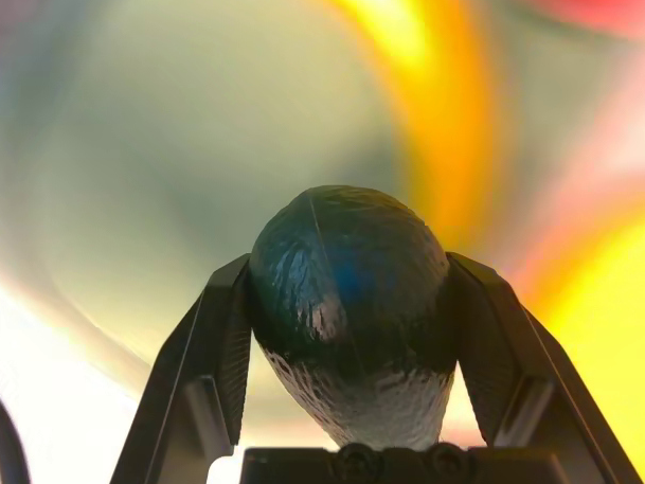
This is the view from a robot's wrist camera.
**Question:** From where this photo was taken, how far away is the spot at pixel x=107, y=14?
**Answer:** 15.6 centimeters from the camera.

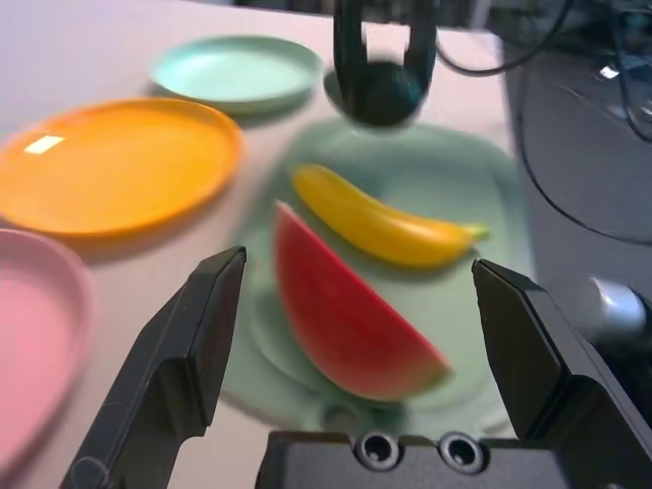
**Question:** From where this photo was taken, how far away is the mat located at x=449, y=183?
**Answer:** 34.5 centimeters from the camera.

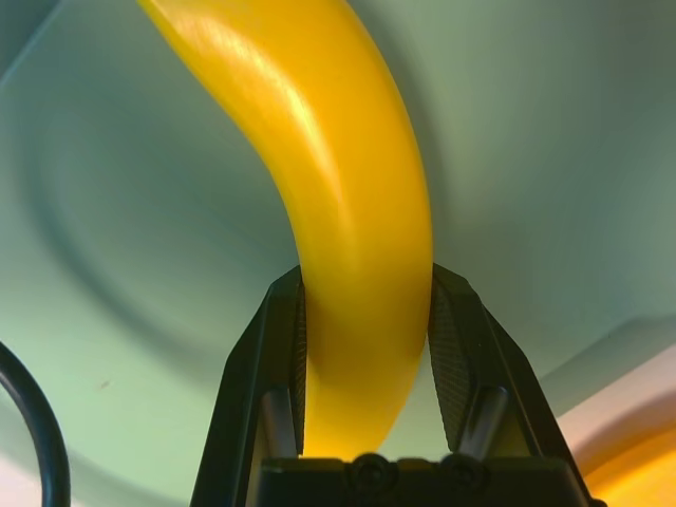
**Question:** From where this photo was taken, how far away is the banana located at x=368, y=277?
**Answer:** 10.3 centimeters from the camera.

